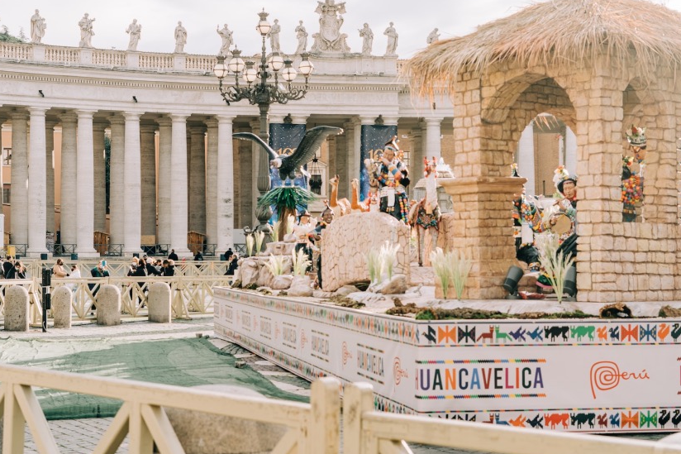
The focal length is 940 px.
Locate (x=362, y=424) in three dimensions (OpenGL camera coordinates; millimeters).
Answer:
(85, -770, -3660)

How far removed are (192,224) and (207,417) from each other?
201ft

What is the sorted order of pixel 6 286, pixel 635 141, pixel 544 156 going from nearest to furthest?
1. pixel 635 141
2. pixel 6 286
3. pixel 544 156

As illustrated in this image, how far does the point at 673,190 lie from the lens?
44.5 feet

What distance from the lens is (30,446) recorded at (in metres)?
10.7

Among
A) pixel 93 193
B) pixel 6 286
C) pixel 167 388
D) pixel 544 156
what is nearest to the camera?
pixel 167 388

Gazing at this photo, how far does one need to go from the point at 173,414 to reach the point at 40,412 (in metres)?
0.88

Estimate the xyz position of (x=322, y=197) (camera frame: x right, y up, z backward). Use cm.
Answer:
(-136, 227, -7142)

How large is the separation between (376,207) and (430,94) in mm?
7563

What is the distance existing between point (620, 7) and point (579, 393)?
551cm

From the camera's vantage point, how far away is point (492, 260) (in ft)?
48.1

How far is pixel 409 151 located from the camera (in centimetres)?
6741

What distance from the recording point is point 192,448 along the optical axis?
4455mm

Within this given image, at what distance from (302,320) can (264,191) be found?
11298 millimetres

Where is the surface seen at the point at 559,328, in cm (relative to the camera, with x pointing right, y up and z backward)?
(263, -122, -1134)

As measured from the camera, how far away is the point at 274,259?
2137 cm

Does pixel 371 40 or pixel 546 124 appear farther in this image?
pixel 371 40

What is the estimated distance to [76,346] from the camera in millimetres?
20777

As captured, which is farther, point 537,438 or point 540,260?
point 540,260

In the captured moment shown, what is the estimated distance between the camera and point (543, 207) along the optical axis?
2351 centimetres

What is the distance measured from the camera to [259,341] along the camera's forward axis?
1938cm

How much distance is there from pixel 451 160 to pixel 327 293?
195 feet

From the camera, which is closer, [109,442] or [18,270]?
[109,442]
